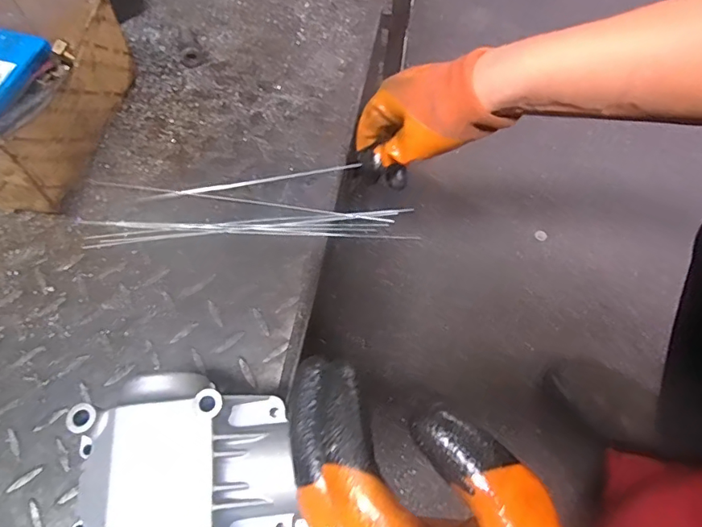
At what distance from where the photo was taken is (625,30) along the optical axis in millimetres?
334

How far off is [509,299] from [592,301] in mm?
116

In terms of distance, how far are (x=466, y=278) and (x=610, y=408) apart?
238 mm

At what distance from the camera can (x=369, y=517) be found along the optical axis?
19.4 centimetres

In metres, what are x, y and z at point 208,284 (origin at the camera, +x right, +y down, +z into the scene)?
(-0.127, 0.019, 0.431)

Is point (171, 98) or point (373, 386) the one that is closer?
point (171, 98)

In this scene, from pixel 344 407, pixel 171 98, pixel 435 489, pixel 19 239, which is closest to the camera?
pixel 344 407

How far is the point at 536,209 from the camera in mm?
770

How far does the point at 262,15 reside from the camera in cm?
58.4

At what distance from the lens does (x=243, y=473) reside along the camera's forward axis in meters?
0.30

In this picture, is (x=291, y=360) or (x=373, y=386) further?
(x=373, y=386)

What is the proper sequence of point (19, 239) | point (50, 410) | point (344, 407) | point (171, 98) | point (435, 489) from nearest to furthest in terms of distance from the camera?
point (344, 407) → point (50, 410) → point (19, 239) → point (171, 98) → point (435, 489)

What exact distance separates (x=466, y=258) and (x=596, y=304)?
19.0 cm

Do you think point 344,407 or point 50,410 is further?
point 50,410

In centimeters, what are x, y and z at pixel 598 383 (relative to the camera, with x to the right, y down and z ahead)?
(31.1, 15.2, 63.1)

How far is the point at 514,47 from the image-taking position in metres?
0.36

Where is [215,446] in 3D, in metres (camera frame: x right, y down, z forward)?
(-0.084, 0.113, 0.299)

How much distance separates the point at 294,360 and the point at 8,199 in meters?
0.29

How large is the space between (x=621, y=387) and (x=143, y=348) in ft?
1.87

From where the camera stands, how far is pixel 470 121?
38.5 centimetres

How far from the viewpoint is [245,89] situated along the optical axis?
21.05 inches

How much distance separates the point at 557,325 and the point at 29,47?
0.72 meters

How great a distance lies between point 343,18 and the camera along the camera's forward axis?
1.914 feet
